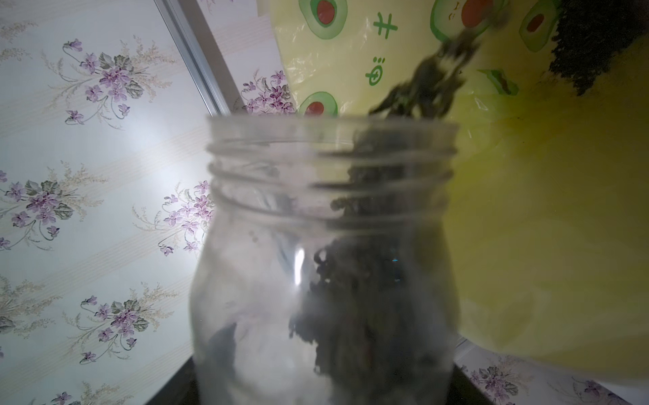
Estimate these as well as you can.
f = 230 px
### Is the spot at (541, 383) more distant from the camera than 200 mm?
yes

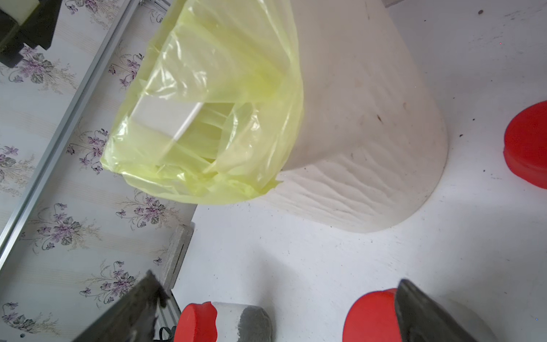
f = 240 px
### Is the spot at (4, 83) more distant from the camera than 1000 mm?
no

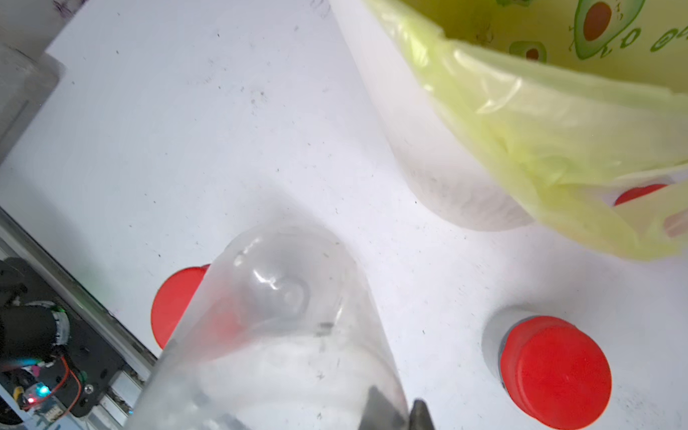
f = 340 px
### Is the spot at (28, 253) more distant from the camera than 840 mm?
no

